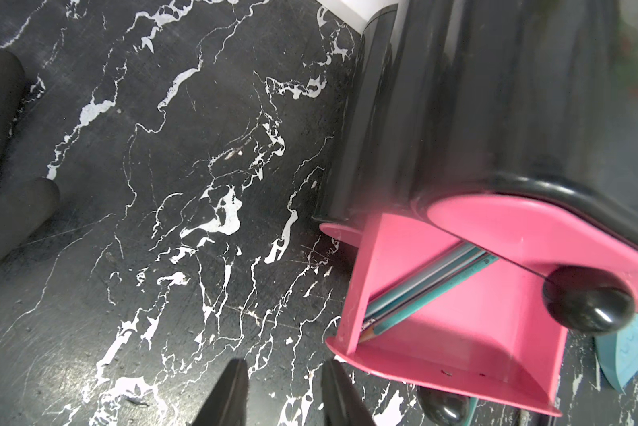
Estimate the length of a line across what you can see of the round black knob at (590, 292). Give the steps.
True size: about 2.8 cm
Edge pixels: (581, 331), (596, 269)
Size in the image = sqrt((596 - 581)^2 + (331 - 269)^2) = 64 px
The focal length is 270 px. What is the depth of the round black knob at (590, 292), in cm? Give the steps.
Distance = focal length * true size / size in the image = 270 * 2.8 / 64 = 11.8 cm
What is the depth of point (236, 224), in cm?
23.4
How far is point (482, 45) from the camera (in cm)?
11.9
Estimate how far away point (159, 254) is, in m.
0.21
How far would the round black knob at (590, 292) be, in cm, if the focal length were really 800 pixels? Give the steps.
Distance = focal length * true size / size in the image = 800 * 2.8 / 64 = 35.0 cm
